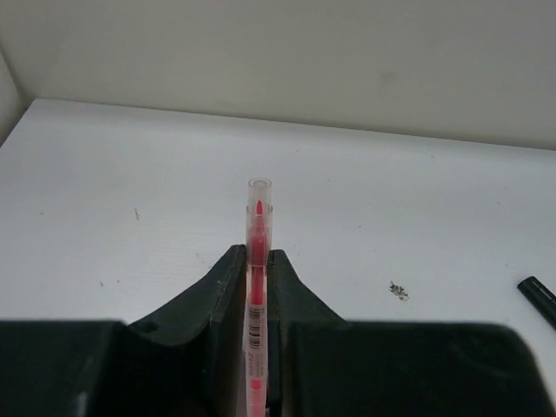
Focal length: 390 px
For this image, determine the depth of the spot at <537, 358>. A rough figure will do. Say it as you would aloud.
fourteen inches

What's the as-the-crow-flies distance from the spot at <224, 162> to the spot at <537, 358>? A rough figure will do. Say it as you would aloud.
sixteen inches

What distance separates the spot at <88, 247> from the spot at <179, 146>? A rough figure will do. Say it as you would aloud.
seven inches

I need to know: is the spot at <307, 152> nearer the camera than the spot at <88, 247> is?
no

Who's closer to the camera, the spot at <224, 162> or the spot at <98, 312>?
the spot at <98, 312>

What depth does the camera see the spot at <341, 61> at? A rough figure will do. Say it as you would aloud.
nineteen inches

